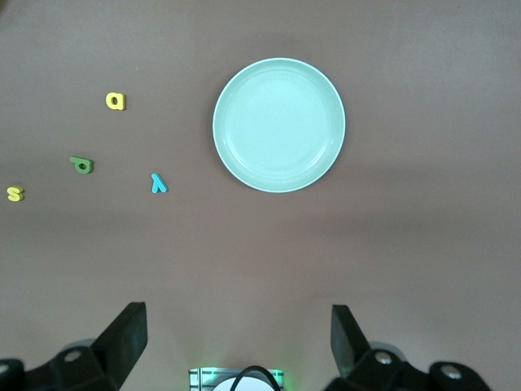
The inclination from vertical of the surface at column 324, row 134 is 68°.
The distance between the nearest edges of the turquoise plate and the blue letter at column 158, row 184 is 10.8 cm.
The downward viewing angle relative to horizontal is 72°.
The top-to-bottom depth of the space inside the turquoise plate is 1.9 cm.
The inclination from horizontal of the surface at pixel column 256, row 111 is 2°.
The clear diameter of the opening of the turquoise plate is 18.7 cm.
